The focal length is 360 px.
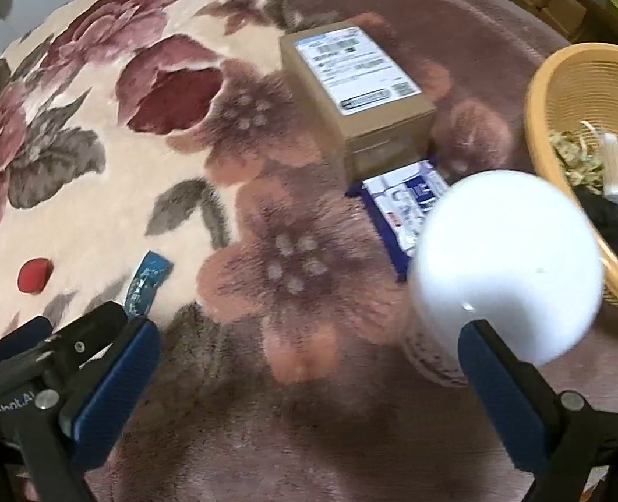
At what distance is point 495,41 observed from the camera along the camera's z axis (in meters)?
0.35

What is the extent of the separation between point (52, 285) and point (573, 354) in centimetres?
53.5

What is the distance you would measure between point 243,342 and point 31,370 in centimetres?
19.9

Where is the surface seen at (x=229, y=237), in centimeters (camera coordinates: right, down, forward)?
(-7.3, -1.2, 32.7)

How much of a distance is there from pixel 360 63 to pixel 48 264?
0.43m

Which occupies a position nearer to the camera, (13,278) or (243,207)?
(243,207)

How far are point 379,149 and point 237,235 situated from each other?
0.484ft

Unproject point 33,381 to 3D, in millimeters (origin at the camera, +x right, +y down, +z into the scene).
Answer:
(-106, 53, 102)

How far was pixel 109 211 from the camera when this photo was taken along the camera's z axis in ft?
1.20

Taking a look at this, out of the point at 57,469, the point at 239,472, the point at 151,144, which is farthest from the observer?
the point at 151,144

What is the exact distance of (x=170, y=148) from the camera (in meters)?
0.38

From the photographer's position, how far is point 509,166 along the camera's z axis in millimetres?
309

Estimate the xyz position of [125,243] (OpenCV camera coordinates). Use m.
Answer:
(-0.197, -0.006, 0.350)

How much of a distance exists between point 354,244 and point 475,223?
0.16 metres

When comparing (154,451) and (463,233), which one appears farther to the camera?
(154,451)

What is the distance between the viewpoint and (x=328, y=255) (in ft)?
0.99

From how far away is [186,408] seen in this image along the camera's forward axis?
0.936 ft

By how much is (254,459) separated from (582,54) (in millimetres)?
449

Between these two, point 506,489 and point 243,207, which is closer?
point 506,489

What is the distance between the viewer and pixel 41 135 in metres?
0.48

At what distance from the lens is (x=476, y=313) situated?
13.7 cm

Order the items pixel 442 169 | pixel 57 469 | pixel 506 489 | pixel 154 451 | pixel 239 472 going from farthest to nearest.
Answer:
pixel 442 169
pixel 154 451
pixel 239 472
pixel 506 489
pixel 57 469

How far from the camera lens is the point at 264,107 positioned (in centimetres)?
39.0
